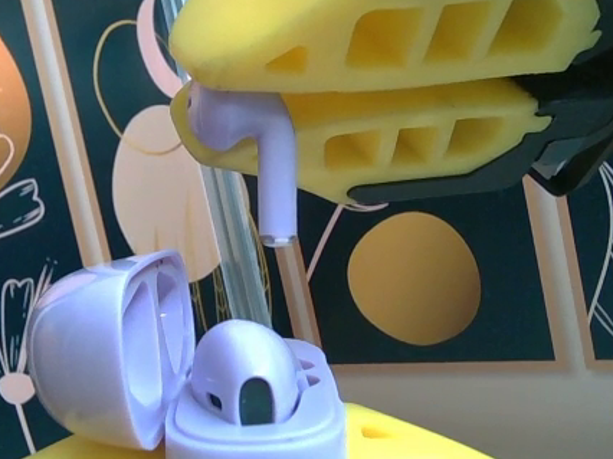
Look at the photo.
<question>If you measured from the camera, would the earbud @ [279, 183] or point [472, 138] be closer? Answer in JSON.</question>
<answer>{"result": "earbud @ [279, 183]"}</answer>
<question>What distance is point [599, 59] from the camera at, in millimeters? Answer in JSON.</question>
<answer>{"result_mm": 114}</answer>
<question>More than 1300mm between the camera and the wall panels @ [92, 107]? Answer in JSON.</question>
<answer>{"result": false}</answer>
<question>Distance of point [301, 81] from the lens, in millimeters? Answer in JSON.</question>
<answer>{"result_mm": 86}</answer>
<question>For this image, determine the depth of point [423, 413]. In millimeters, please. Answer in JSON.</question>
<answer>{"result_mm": 792}</answer>
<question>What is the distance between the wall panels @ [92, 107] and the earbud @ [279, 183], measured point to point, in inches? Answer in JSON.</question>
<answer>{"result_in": 25.5}</answer>
